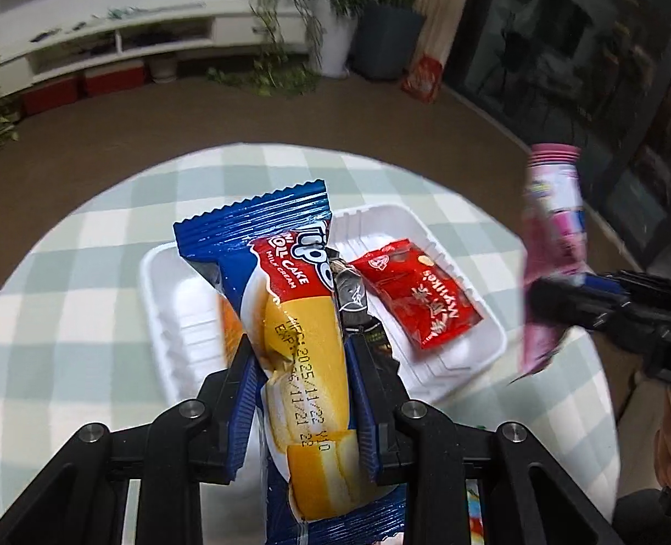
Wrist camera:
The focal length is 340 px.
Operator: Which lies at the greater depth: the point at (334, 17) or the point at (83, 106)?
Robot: The point at (334, 17) is further.
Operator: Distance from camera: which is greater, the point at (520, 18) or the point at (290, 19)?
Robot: The more distant is the point at (520, 18).
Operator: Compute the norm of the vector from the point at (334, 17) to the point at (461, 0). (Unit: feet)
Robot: Best guess: 3 feet.
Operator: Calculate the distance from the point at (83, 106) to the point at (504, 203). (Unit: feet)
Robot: Best guess: 7 feet.
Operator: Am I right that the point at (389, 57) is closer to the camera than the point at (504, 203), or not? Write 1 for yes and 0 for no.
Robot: 0
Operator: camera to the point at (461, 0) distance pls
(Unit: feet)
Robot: Close to 5 feet.
